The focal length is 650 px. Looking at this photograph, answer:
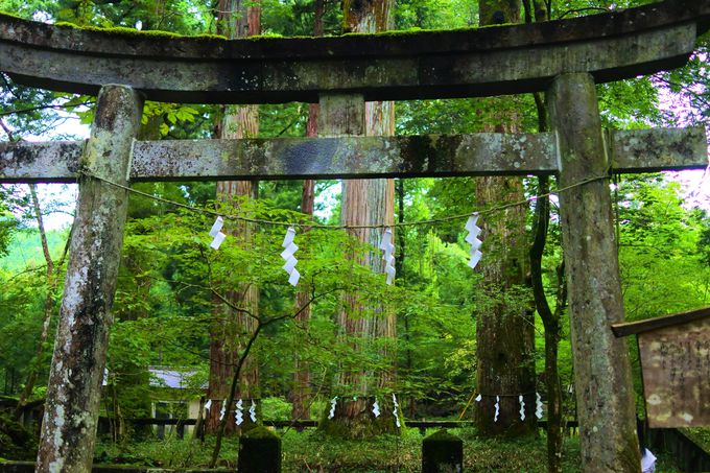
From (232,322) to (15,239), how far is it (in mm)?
8513

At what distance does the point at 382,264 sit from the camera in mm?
12609

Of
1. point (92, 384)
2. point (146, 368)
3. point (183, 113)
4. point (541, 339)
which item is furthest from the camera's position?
point (541, 339)

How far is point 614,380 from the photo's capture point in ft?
15.6

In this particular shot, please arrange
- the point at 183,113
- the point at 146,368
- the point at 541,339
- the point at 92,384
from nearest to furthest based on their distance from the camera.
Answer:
the point at 92,384 → the point at 183,113 → the point at 146,368 → the point at 541,339

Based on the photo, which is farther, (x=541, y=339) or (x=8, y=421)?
(x=541, y=339)

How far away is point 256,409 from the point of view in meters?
11.8

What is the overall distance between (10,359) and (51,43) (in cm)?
1287

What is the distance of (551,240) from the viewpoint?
9492 mm

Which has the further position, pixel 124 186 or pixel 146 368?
pixel 146 368

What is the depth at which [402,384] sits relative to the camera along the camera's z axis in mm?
10320

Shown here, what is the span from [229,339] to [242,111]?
649 cm

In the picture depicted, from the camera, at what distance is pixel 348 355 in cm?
839

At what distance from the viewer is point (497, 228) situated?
35.0ft

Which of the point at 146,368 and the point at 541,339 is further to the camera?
the point at 541,339

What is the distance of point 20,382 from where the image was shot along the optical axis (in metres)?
18.2

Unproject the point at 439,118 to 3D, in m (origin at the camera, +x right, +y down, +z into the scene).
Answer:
(1.93, -2.71, 14.80)

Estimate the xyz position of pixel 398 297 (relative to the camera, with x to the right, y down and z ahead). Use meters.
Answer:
(0.55, 0.77, 8.19)

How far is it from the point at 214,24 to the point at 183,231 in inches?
317

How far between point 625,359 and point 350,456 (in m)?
5.98

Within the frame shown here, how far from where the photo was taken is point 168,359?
856 centimetres

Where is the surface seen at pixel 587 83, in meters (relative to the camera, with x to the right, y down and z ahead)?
(1.89, -1.25, 5.25)

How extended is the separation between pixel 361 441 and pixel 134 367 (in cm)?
408
